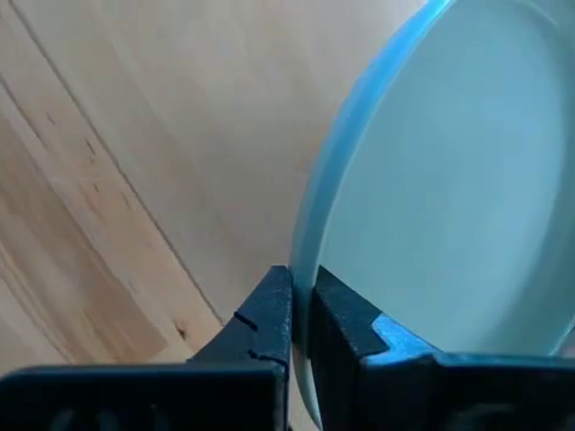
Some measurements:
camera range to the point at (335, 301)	8.2 cm
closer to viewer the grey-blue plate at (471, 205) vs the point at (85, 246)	the grey-blue plate at (471, 205)
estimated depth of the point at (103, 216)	28.3 cm
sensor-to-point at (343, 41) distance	36.1 cm
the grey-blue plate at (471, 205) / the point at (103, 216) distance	24.5 cm
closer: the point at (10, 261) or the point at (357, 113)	the point at (357, 113)
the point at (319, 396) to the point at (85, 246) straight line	25.1 cm
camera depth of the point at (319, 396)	8.5 cm
